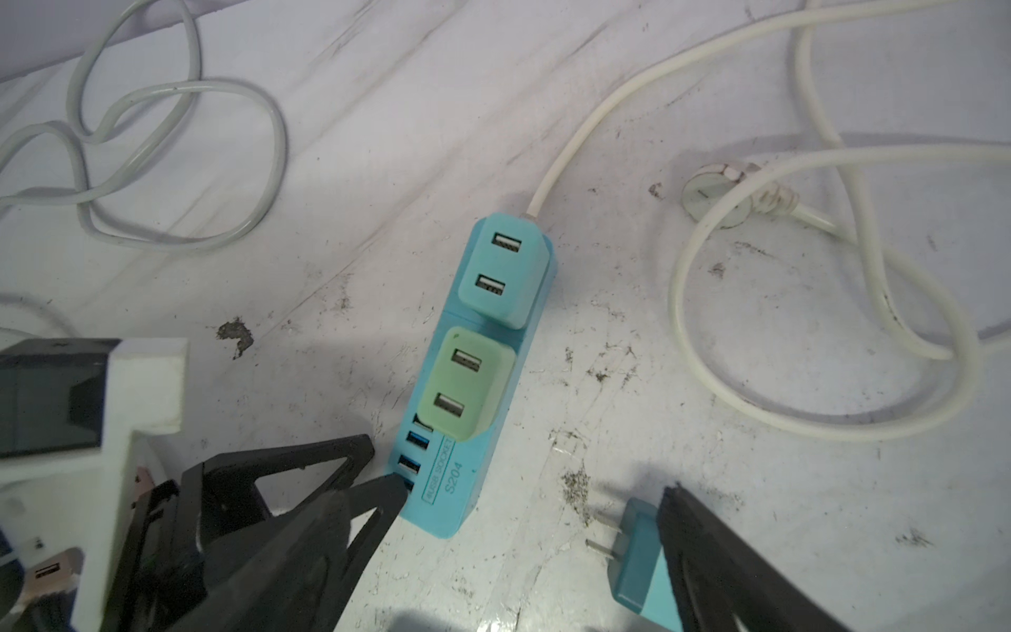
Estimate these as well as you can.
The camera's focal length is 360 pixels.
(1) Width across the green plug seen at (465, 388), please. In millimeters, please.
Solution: 31 millimeters.
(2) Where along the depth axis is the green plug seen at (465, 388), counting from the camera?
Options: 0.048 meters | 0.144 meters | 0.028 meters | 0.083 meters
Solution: 0.144 meters
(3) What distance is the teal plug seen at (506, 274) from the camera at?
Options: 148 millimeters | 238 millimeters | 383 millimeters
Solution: 148 millimeters
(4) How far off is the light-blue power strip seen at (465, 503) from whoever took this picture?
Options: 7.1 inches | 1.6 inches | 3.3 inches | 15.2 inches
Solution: 7.1 inches
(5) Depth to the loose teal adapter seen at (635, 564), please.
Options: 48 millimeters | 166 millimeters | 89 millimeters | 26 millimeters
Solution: 166 millimeters
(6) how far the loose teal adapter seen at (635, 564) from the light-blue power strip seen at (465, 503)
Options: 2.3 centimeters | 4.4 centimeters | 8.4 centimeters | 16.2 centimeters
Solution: 8.4 centimeters
